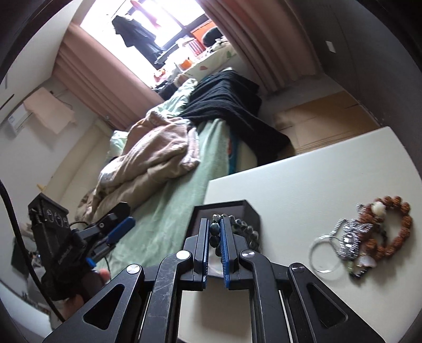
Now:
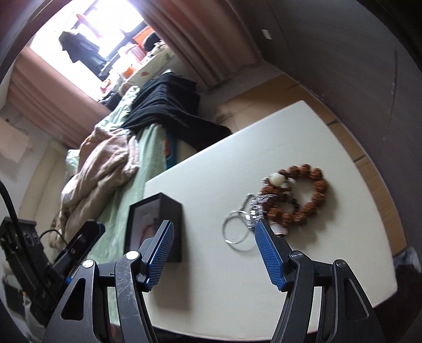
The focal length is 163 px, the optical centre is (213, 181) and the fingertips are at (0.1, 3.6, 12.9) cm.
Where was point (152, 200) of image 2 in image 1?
[228, 205]
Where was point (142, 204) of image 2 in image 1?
[212, 208]
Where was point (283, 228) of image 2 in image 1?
[374, 261]
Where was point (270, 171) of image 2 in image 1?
[363, 197]
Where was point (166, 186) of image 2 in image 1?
[238, 190]
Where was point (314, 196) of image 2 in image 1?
[402, 231]
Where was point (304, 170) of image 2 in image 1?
[397, 202]
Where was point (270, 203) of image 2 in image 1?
[369, 234]
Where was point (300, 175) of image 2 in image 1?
[391, 207]
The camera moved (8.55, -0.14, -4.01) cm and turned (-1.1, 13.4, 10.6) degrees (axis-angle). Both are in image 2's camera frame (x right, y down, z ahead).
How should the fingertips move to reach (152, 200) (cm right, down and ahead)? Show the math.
Match in image 1: (228, 205)
Lens distortion: too large to triangulate
Depth: about 28.7 cm
Right of the camera: about -11.4 cm
Down from the camera: about 3.5 cm
Offset = (right, down, depth) - fingertips = (-11.4, 3.5, 28.7) - (0.1, 3.6, 12.9) = (-11.5, -0.1, 15.8) cm
Would closing now pinch that exact spot? no
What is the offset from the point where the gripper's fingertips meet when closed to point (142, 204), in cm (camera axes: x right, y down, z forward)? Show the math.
Match in image 1: (212, 208)
Lens distortion: too large to triangulate
Depth: about 30.3 cm
Right of the camera: about -14.2 cm
Down from the camera: about 4.7 cm
Offset = (right, down, depth) - fingertips = (-14.2, 4.7, 30.3) - (0.1, 3.6, 12.9) = (-14.3, 1.1, 17.4) cm
Would closing now pinch that exact spot? no
